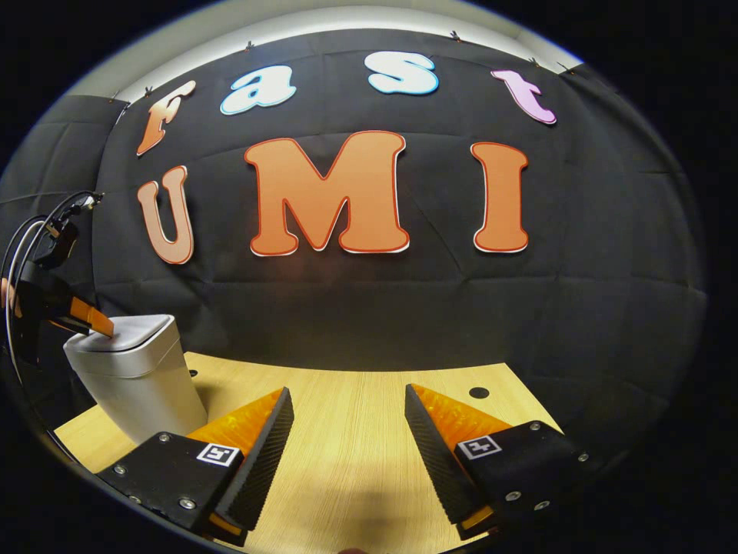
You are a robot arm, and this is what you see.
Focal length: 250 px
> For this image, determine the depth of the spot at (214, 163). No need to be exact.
471 millimeters
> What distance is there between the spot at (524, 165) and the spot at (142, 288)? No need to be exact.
1192 millimeters
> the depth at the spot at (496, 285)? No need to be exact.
547 millimeters
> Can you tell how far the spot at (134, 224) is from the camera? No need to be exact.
489 millimeters
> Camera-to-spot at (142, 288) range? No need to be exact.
556 millimeters
